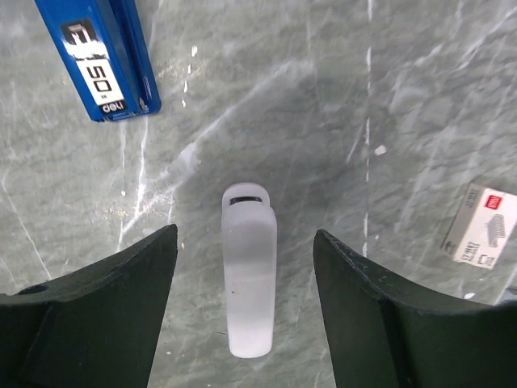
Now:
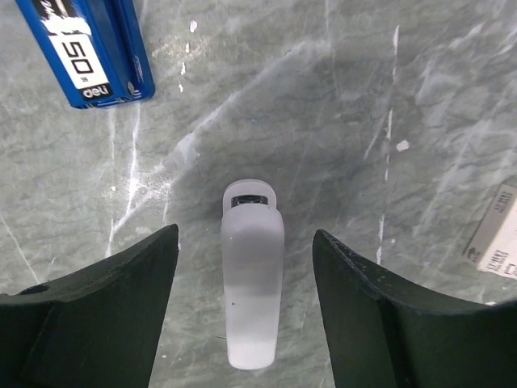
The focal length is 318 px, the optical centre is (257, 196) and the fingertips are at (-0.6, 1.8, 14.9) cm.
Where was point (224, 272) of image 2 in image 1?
[224, 267]
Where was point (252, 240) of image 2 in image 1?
[248, 235]
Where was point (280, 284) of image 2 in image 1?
[274, 278]
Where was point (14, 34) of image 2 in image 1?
[40, 60]
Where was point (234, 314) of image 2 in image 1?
[234, 302]
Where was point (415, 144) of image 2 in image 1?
[391, 148]
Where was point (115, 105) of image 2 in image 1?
[127, 119]
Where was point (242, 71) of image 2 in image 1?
[237, 88]
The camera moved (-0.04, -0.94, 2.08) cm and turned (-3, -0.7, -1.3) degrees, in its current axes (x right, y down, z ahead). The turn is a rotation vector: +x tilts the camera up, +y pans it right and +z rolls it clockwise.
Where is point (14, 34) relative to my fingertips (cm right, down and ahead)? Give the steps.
Match in image 1: (40, 60)
Lens distortion: small
With the camera's turn undone = (40, 60) rotated by (3, 0.7, 1.3) degrees = (44, 36)
Shift in x = 44 − 14 = 30 px
Pixels from centre = 44 − 257 = -213 px
Depth = (focal length × move right − pixels from centre × move ahead) ÷ shift = (318 × (-0.04) − (-213) × 2.08) ÷ 30 = (-12.72 − (-443.04)) ÷ 30 = 430.32 ÷ 30 = 14.3 cm
Right of the camera ≈ -11.1 cm
Down from the camera ≈ -7.4 cm
Offset = (right, down, depth) − fingertips = (-11.1, -7.4, 14.3) − (-0.6, 1.8, 14.9) = (-10.5, -9.2, -0.6) cm
Is that point where the fingertips would close? no
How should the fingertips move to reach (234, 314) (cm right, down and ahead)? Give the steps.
Match in image 1: (234, 302)
Lens distortion: small
With the camera's turn undone = (234, 302) rotated by (3, 0.7, 1.3) degrees = (236, 283)
Shift in y = 283 − 314 = -31 px
Pixels from centre = 283 − 196 = 87 px
Depth = (focal length × move down − pixels from centre × move ahead) ÷ shift = (318 × (-0.94) − 87 × 2.08) ÷ (-31) = (-298.92 − 180.96) ÷ (-31) = -479.88 ÷ (-31) = 15.5 cm
Right of the camera = (x − centre x) × depth ÷ focal length = (234 − 257) × 15.5 ÷ 318 = -1.1 cm
Down from the camera = (y − centre y) × depth ÷ focal length = (314 − 196) × 15.5 ÷ 318 = 5.8 cm
Offset = (right, down, depth) − fingertips = (-1.1, 5.8, 15.5) − (-0.6, 1.8, 14.9) = (-0.5, 4.0, 0.6) cm
Is that point where the fingertips would close? no
